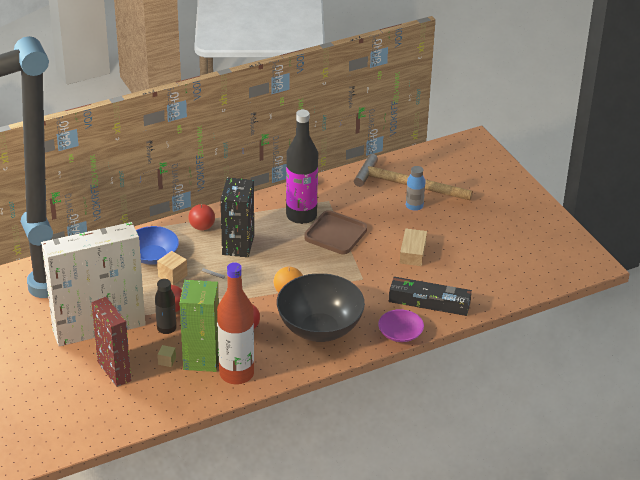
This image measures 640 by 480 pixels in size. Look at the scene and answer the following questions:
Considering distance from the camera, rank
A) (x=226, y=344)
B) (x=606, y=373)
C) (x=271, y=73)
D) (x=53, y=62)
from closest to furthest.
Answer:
(x=226, y=344) → (x=271, y=73) → (x=606, y=373) → (x=53, y=62)

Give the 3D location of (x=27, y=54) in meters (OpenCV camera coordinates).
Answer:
(-0.595, -0.377, 3.147)

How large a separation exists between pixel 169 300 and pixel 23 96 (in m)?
0.55

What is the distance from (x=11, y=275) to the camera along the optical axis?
361.0 cm

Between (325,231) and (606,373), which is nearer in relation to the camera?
(325,231)

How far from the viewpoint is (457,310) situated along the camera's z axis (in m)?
3.52

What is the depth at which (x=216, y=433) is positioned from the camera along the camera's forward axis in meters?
4.47

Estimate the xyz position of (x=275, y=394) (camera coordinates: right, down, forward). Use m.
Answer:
(-0.096, 0.332, 3.326)

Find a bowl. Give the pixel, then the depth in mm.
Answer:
(401, 325), 3494 mm

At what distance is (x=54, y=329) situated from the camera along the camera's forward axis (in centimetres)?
342.9

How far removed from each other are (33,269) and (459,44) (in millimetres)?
2962

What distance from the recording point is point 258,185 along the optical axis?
4.26m

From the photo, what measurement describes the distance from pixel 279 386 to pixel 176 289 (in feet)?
1.14

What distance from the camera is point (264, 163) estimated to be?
4.23m

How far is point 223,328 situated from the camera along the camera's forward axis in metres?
3.25

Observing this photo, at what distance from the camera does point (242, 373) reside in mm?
3329

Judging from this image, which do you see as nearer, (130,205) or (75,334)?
(75,334)

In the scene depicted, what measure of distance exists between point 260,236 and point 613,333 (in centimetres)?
154.6
